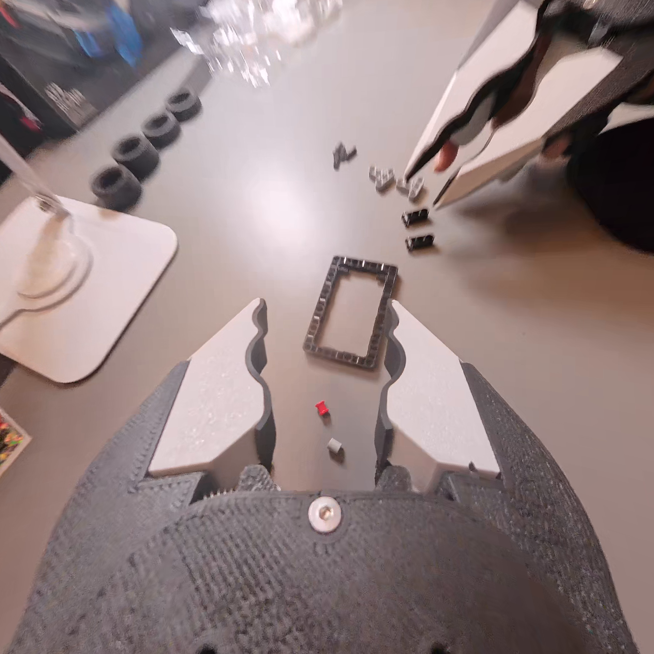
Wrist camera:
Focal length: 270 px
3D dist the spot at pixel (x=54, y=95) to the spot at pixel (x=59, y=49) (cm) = 4.7
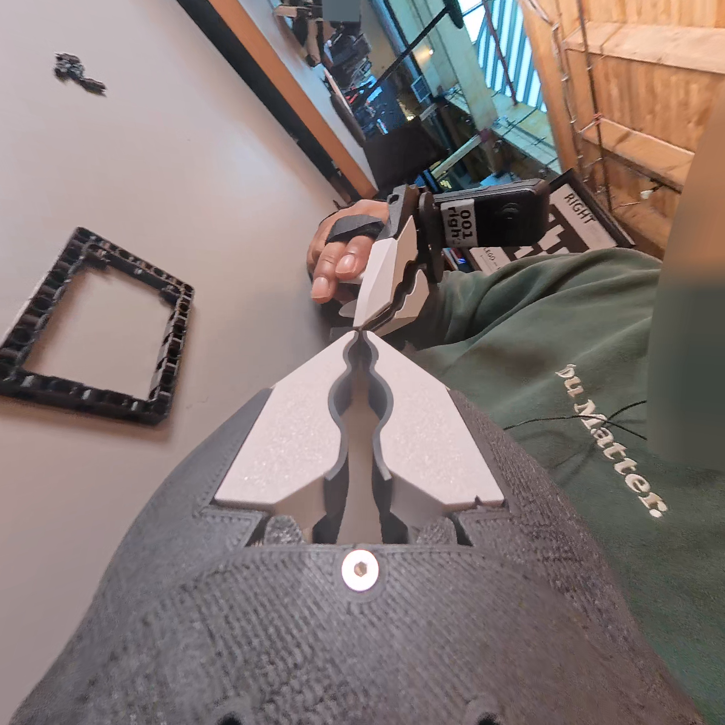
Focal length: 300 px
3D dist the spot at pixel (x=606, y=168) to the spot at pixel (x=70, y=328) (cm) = 646.0
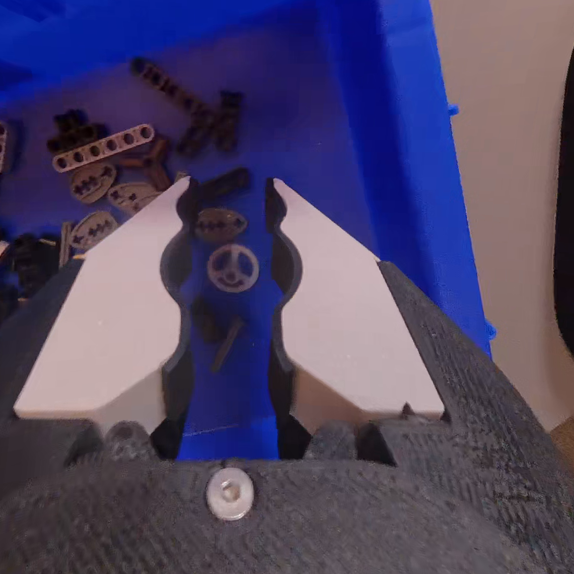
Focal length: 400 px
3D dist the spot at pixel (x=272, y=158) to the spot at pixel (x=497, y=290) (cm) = 11.6
